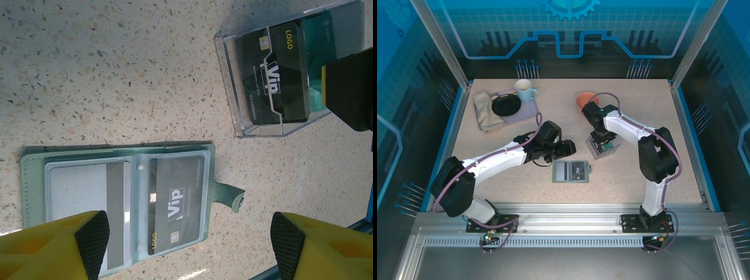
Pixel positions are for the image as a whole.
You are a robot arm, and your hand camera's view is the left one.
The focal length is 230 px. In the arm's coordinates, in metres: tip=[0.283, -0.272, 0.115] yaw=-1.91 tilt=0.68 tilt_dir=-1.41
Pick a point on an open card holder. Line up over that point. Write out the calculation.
Open card holder: at (35, 175)
Going straight down, the gripper lands at: (117, 168)
Offset right in the picture ≈ -0.052 m
Offset up in the picture ≈ 0.003 m
Picture right, in the arm's axes = (cos(yaw), sin(yaw)) = (cos(-1.91), sin(-1.91)) = (-0.333, -0.943)
Picture up, in the arm's axes = (-sin(yaw), cos(yaw)) = (0.943, -0.333)
Move = offset right × picture right + offset up × picture up = -0.052 × (-0.333, -0.943) + 0.003 × (0.943, -0.333) = (0.020, 0.048) m
New position = tip + move = (0.283, -0.272) + (0.020, 0.048) = (0.303, -0.224) m
Length of the move = √(0.020² + 0.048²) = 0.052 m
Lined up to begin with (within 0.02 m)? 0.052 ≥ 0.02, so no
